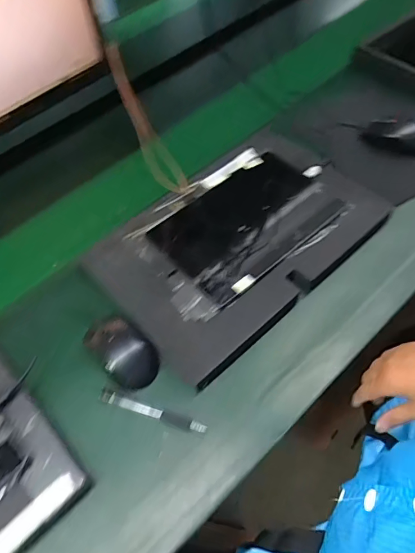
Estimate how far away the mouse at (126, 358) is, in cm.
52.8
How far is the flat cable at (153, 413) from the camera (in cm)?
49.8
